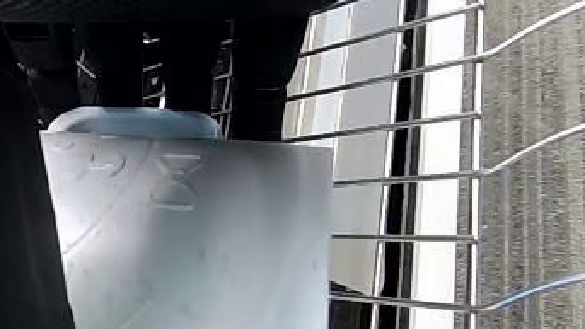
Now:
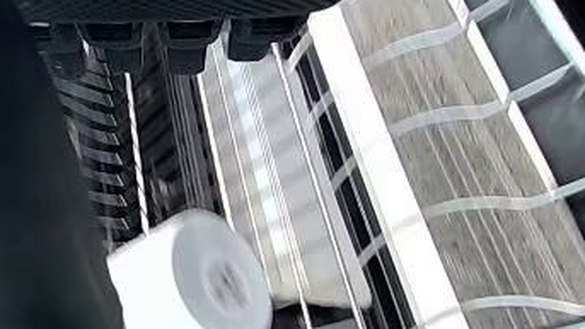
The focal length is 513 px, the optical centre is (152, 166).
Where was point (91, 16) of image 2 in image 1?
on the gripper
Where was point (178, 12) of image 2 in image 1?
on the gripper
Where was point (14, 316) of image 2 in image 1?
on the gripper
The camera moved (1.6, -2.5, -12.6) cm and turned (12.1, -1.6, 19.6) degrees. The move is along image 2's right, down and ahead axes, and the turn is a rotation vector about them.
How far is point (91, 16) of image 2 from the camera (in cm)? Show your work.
In image 1: it moves with the camera, so can't triangulate
Depth by eye: about 8.2 cm
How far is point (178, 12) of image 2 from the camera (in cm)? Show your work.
In image 1: it moves with the camera, so can't triangulate
Depth by eye: about 8.4 cm
